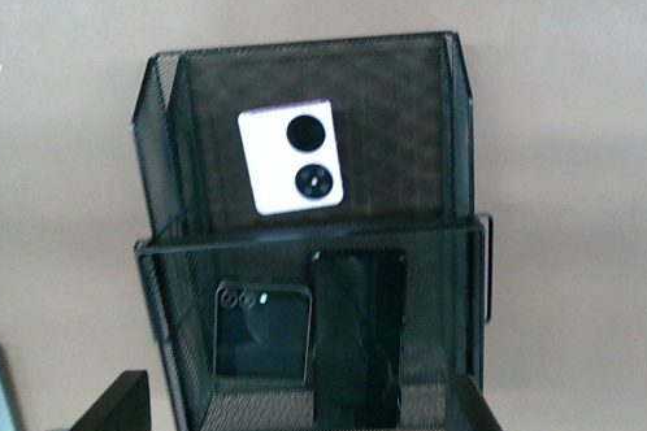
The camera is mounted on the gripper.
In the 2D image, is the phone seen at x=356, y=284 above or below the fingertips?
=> above
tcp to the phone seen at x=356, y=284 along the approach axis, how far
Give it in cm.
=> about 21 cm
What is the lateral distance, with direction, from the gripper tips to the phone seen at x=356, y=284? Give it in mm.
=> right 28 mm
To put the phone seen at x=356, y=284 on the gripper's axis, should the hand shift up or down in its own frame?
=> down
